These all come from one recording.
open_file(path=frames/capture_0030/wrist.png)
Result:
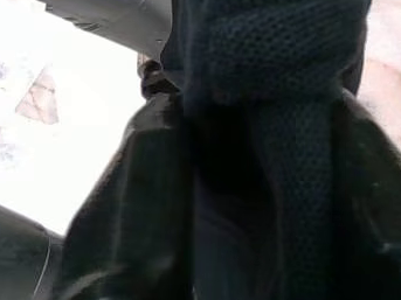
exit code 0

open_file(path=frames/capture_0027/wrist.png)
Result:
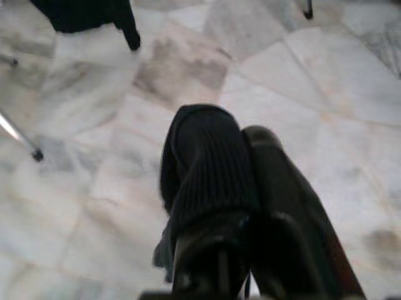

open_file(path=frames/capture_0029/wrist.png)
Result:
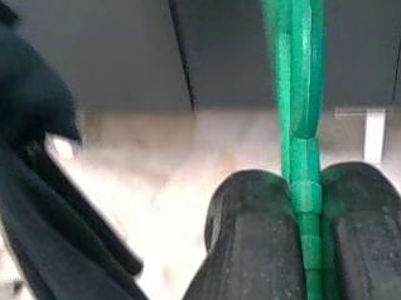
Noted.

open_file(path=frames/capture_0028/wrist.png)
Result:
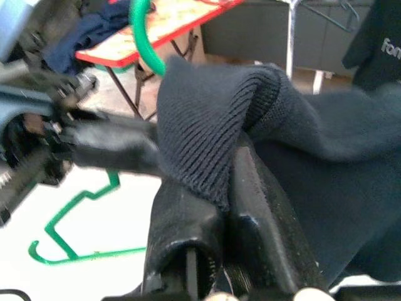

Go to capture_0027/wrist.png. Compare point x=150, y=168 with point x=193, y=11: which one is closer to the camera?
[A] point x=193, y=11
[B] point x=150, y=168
[B] point x=150, y=168

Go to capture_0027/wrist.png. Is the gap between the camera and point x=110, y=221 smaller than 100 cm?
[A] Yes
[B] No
[A] Yes

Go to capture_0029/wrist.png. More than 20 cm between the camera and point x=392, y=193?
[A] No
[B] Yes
[A] No

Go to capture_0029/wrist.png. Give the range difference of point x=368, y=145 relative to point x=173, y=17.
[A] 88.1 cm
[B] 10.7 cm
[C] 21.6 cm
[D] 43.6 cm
[C] 21.6 cm

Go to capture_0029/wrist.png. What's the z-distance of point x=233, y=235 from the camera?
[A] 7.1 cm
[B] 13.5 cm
[A] 7.1 cm

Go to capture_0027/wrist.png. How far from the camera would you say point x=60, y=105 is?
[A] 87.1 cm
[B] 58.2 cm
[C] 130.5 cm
[A] 87.1 cm

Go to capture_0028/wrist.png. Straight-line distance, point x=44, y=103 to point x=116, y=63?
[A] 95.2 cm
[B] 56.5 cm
[B] 56.5 cm

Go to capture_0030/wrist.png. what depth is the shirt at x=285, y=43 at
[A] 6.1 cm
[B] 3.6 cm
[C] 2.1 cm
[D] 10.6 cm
[A] 6.1 cm

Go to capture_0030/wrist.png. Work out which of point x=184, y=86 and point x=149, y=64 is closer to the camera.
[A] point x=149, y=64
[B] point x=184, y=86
[B] point x=184, y=86

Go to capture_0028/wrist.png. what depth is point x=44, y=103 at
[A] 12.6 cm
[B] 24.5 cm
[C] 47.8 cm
[A] 12.6 cm

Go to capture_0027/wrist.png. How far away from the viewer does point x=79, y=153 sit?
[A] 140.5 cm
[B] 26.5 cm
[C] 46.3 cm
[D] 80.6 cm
[D] 80.6 cm

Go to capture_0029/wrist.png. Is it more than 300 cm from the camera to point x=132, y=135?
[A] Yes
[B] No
[B] No

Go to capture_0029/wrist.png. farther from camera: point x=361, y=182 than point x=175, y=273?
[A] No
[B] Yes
[A] No

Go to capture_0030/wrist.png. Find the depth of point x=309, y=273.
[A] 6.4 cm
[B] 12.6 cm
[A] 6.4 cm

